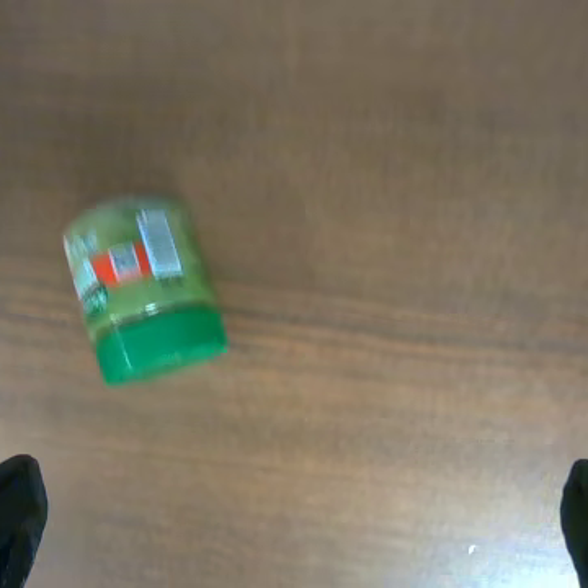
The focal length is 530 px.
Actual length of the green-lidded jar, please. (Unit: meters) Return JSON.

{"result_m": 0.088}

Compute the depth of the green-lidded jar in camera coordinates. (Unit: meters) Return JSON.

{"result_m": 0.255}

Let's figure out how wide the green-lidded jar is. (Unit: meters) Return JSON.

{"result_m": 0.061}

